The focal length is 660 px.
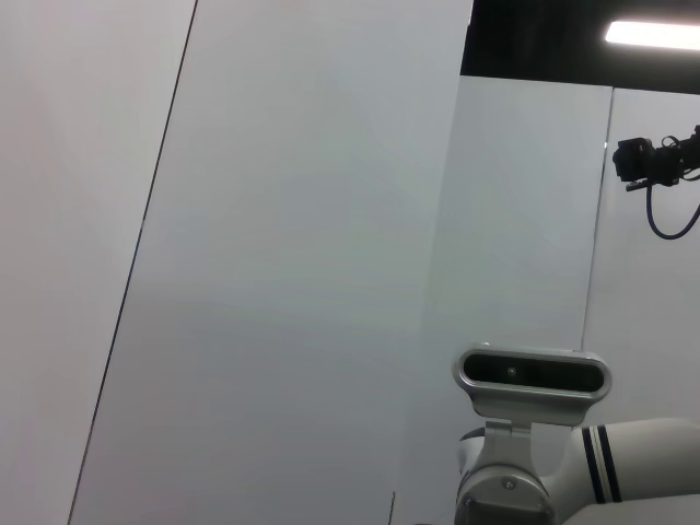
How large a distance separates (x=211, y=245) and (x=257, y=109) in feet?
0.58

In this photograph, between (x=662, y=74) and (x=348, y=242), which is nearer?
(x=348, y=242)

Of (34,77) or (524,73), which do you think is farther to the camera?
(524,73)

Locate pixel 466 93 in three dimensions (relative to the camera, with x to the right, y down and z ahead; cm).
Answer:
(24.3, -33.9, 131.6)

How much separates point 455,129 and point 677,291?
0.48m

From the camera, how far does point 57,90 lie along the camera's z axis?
628 mm

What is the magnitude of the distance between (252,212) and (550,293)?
1.874 ft

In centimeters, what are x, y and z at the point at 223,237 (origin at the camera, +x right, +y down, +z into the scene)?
(-14.1, -3.3, 79.2)

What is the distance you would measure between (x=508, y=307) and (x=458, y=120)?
0.39 meters

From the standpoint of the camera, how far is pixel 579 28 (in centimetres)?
268.4

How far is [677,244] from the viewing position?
1.13 metres

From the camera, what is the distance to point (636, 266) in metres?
1.13

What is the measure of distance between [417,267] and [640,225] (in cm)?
56.1

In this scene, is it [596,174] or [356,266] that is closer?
[356,266]

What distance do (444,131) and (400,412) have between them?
0.34 metres

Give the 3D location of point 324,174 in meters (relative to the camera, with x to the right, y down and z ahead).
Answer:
(-0.022, -0.111, 0.807)

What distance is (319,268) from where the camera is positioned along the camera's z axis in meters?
0.79

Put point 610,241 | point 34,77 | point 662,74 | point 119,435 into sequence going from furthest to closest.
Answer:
point 662,74 > point 610,241 > point 119,435 > point 34,77

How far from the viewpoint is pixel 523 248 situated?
3.804 ft

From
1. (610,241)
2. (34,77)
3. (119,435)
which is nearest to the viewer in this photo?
(34,77)

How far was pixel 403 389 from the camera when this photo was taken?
771 millimetres

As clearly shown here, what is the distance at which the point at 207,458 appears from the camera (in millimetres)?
751

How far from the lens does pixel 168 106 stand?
818 millimetres
